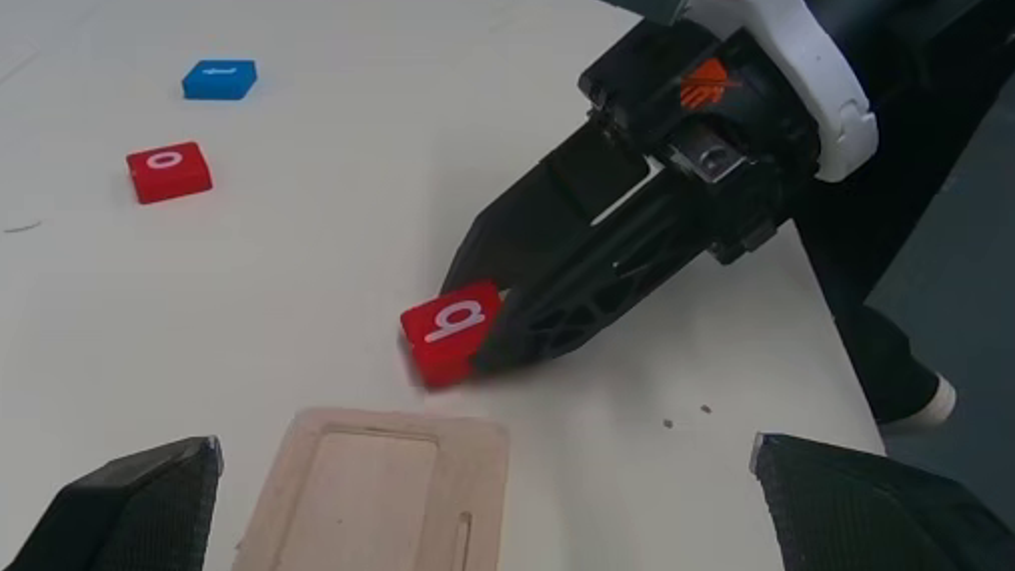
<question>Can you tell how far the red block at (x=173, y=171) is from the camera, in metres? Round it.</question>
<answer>Roughly 0.32 metres</answer>
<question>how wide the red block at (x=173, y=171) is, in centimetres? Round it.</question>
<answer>Roughly 3 centimetres</answer>
